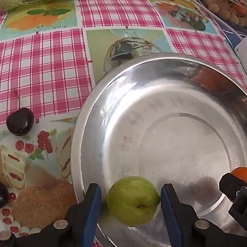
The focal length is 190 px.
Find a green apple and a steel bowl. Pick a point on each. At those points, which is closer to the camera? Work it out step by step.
Green apple: pixel (132, 200), depth ~ 12.3 cm
Steel bowl: pixel (99, 101), depth ~ 15.9 cm
Depths: 12.3 < 15.9
Answer: green apple
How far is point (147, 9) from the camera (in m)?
0.262
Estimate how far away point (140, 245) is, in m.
0.148
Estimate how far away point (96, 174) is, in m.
0.159
